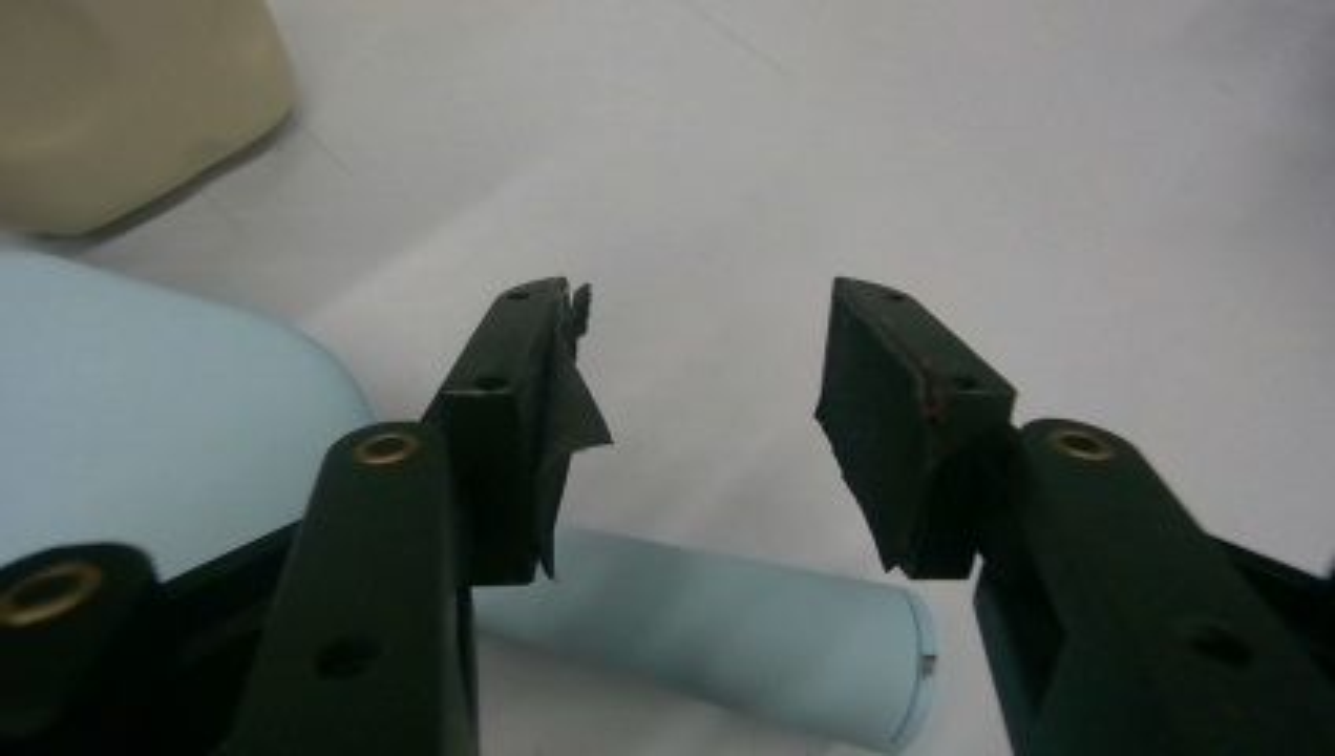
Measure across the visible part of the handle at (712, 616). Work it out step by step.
True span ≈ 2.6 cm
Opposite edges: (691, 695), (729, 556)
Apparent span = √((729 − 691)² + (695 − 556)²) = 144 px
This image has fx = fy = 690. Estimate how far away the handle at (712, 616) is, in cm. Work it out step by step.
Depth = focal length × true span / apparent span = 690 × 2.6 / 144 = 12.5 cm
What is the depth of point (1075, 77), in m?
0.23
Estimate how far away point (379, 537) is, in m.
0.06
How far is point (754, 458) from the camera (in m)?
0.16
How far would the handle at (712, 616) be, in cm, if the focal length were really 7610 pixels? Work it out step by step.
Depth = focal length × true span / apparent span = 7610 × 2.6 / 144 = 137.4 cm
